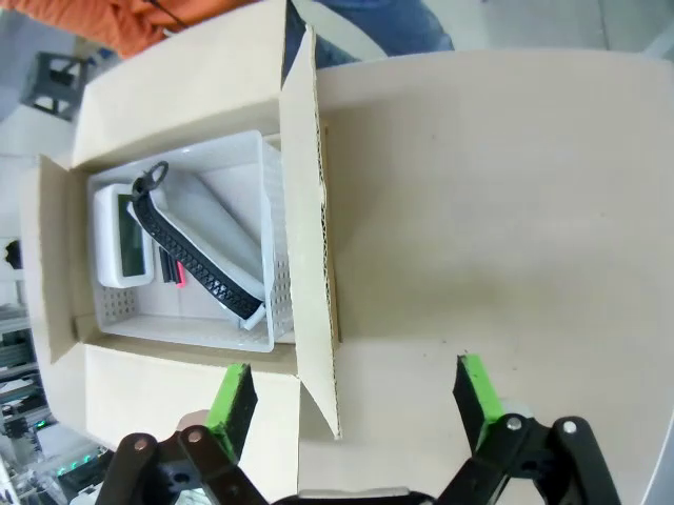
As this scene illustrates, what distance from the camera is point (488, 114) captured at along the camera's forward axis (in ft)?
1.078

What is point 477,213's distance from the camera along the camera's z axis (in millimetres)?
339

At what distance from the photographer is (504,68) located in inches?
12.60

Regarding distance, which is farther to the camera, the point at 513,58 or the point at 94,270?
the point at 94,270

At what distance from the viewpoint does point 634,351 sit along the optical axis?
0.314m

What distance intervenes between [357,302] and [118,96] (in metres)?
0.342

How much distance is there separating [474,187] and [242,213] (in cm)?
24.0

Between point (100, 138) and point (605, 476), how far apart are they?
1.555 feet

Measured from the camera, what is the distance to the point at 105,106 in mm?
348

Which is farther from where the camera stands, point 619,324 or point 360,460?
point 360,460

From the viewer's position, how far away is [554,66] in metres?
0.308

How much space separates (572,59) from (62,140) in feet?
6.700

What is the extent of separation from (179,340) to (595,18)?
156.7cm

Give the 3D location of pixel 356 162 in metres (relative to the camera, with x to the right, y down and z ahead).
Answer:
(0.017, -0.095, 0.357)

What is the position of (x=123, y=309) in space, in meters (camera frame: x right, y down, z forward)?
(-0.288, 0.065, 0.454)

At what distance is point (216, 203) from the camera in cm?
40.0

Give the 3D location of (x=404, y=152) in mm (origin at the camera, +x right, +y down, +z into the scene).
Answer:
(63, -104, 348)

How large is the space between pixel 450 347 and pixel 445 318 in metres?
0.030

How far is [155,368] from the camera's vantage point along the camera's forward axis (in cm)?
35.3

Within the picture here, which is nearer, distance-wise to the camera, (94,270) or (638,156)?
(638,156)

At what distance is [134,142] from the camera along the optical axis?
0.335m
